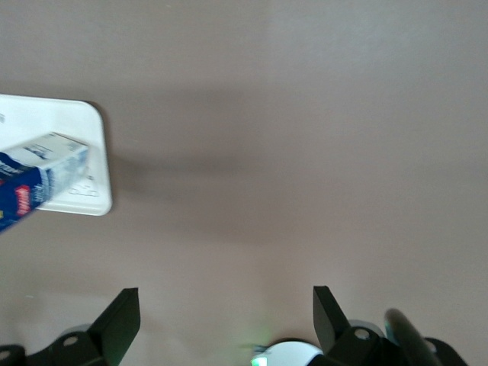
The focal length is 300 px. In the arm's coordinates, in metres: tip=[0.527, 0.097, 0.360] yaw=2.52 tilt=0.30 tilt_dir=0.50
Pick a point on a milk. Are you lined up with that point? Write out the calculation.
Milk: at (30, 191)
Going straight down, the gripper lands at: (265, 139)
Offset right in the image: about -0.325 m
Offset up in the image: about -0.046 m
Image right, in the arm's axes = (cos(yaw), sin(yaw)) = (cos(2.52), sin(2.52)) = (-0.813, 0.582)
Image up, in the arm's axes = (-sin(yaw), cos(yaw)) = (-0.582, -0.813)
Move = offset right * image right + offset up * image up = -0.325 * (-0.813, 0.582) + (-0.046) * (-0.582, -0.813) = (0.291, -0.152) m
New position = tip + move = (0.527, 0.097) + (0.291, -0.152) = (0.818, -0.055) m
Distance to move = sqrt(0.291^2 + (-0.152)^2) = 0.328 m
Lined up (within 0.02 m)? 0.328 >= 0.02, so no
